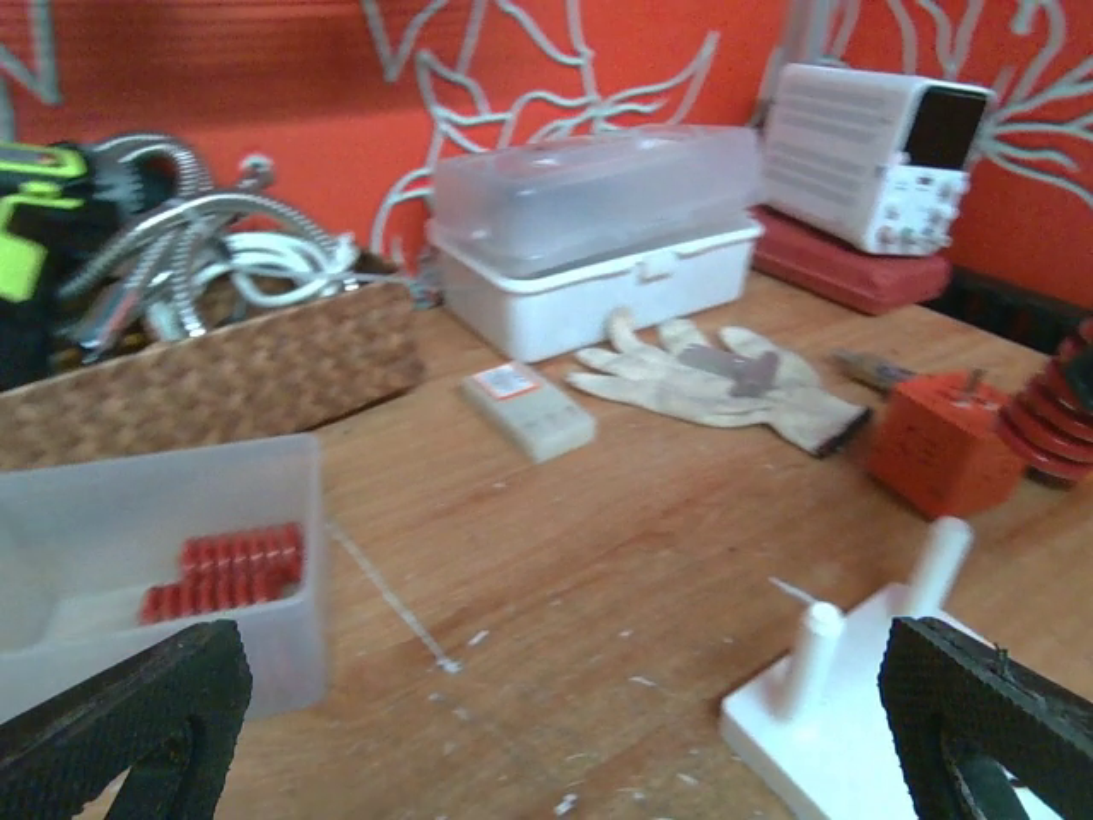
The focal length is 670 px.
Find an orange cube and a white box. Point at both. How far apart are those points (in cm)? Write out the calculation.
Orange cube: pixel (940, 453), depth ≈ 36.0 cm
White box: pixel (543, 316), depth ≈ 49.8 cm
Difference across the image ≈ 23.8 cm
Depth difference = 49.8 - 36.0 = 13.8 cm
Distance = √(difference across the image² + depth difference²) = √(23.8² + 13.8²) = 27.5 cm
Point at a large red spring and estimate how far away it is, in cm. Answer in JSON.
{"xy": [1046, 422], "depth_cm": 21.6}
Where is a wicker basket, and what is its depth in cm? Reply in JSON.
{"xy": [286, 371], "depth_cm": 40.3}
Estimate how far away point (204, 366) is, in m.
0.372
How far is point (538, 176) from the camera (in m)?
0.464
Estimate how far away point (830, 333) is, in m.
0.573
